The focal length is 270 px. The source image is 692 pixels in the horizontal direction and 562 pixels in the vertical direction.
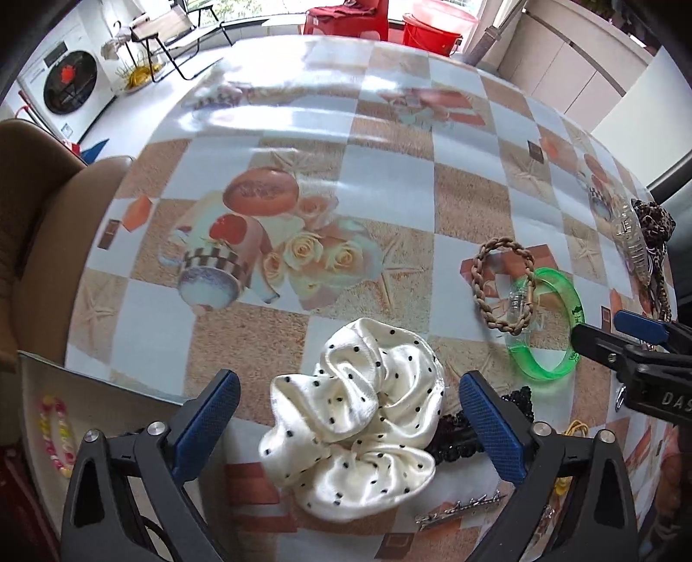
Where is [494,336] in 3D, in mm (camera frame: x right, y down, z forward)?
(89, 25, 145)

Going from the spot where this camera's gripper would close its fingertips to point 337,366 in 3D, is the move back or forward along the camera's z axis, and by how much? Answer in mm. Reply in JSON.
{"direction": "back", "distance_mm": 20}

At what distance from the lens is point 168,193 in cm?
15.4

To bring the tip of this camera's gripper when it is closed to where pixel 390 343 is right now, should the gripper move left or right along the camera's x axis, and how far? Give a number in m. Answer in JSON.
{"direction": "right", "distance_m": 0.021}

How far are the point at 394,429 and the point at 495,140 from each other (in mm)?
245

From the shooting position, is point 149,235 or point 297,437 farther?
point 149,235

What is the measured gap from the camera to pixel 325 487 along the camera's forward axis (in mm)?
81

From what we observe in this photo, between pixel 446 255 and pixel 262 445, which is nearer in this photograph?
pixel 262 445

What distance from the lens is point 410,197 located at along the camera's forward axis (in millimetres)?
164

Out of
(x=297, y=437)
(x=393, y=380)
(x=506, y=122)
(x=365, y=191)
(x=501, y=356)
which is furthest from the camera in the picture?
(x=506, y=122)

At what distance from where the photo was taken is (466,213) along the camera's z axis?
0.165 m

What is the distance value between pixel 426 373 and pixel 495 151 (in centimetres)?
19.9

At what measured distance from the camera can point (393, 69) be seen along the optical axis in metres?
0.200

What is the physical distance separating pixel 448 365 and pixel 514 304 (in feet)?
0.208

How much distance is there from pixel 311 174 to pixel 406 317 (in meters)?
0.111

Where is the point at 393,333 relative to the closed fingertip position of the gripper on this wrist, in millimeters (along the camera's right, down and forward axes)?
(23, -15, 4)

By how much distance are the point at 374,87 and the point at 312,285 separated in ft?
0.647

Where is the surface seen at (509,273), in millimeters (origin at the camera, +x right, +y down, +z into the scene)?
(108, -15, 157)

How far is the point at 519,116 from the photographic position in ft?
0.657

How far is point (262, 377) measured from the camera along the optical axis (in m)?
0.131

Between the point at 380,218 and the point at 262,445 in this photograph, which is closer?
the point at 262,445

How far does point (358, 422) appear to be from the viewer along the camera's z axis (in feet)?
0.309

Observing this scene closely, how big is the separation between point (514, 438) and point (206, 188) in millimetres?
214

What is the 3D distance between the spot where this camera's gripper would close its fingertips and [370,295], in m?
0.040

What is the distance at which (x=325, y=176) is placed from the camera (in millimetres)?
164

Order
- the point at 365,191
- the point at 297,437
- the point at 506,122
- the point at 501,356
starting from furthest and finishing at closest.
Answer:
the point at 506,122 > the point at 365,191 > the point at 501,356 > the point at 297,437

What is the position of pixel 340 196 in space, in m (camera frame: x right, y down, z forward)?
(-0.006, -0.062, 0.161)
